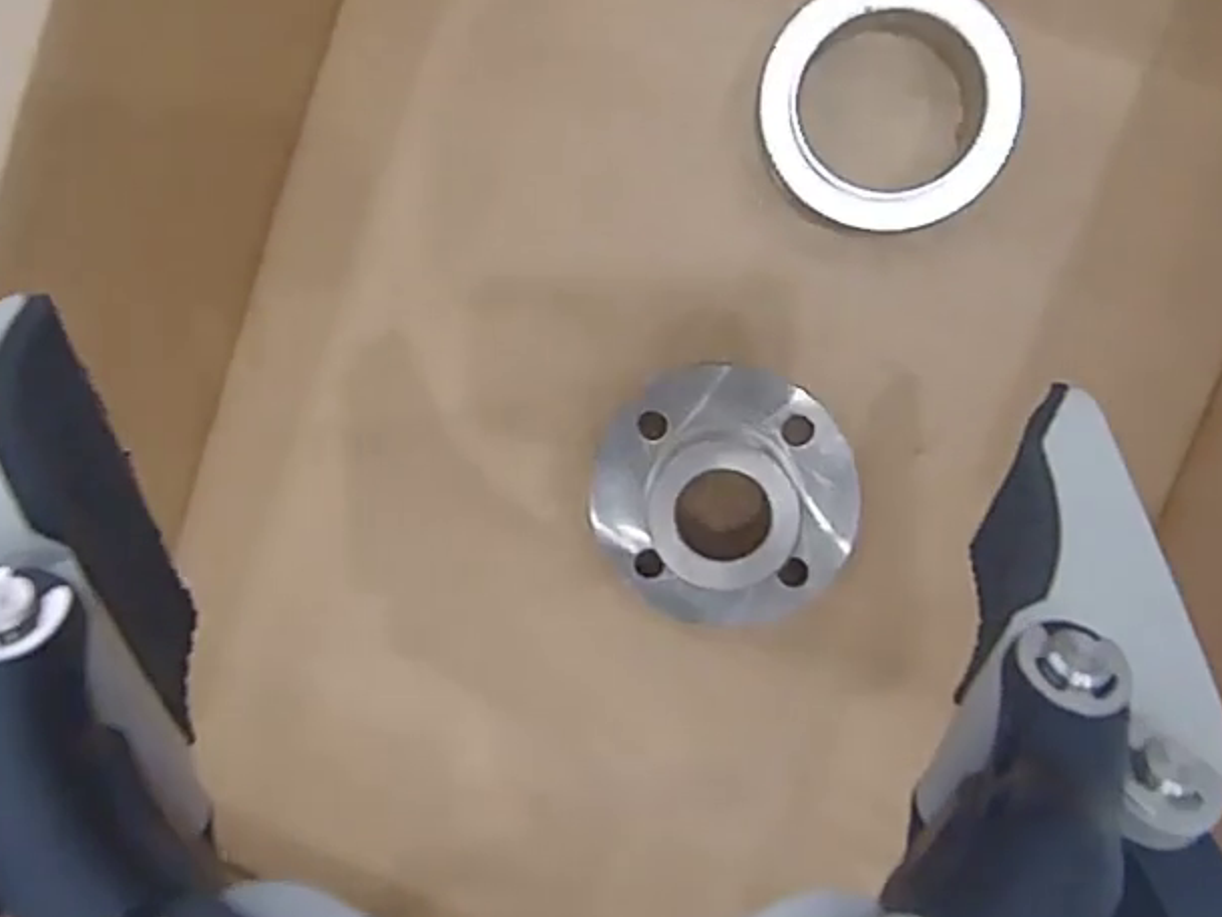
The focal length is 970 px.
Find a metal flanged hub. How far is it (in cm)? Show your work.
Position in the image: (728, 479)
Edge pixels: (591, 492), (857, 492)
Apparent size = 857 - 591 = 266 px
Real size: about 5.5 cm
Distance = focal length * real size / apparent size = 970 * 5.5 / 266 = 20.1 cm
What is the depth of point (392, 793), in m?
0.226
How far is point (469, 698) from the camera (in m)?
0.221
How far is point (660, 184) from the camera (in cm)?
20.5
